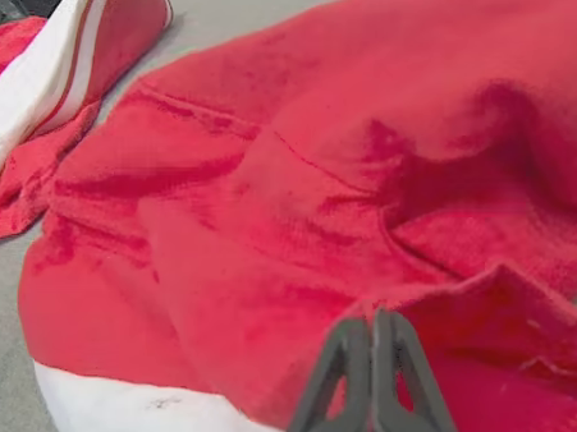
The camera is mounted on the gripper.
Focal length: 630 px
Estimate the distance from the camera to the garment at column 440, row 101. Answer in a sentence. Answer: The garment at column 440, row 101 sits 134mm from the camera.
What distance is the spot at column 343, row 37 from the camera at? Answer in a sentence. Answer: The spot at column 343, row 37 has a depth from the camera of 197mm.
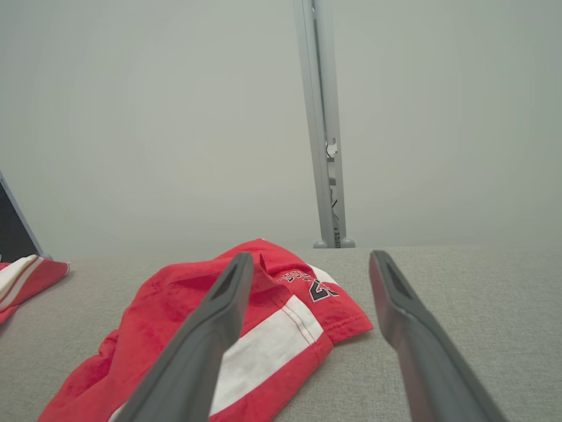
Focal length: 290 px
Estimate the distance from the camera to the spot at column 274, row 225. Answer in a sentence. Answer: The spot at column 274, row 225 sits 762mm from the camera.
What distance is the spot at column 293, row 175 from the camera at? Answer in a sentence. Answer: The spot at column 293, row 175 has a depth from the camera of 709mm.
